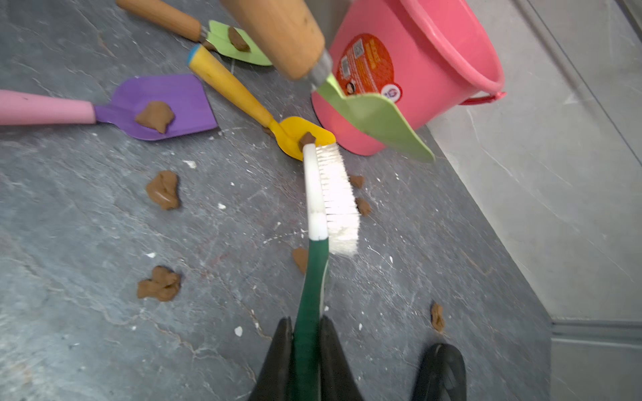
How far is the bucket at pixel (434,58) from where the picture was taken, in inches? Its depth is about 9 inches.
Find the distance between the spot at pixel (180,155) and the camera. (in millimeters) It's roughly 232 millimeters from the lens.
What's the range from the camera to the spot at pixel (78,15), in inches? That's 9 inches.
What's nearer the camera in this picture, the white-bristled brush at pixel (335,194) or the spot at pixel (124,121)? The white-bristled brush at pixel (335,194) is closer to the camera.
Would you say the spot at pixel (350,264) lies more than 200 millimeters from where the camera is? yes
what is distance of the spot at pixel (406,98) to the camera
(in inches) That's 10 inches.
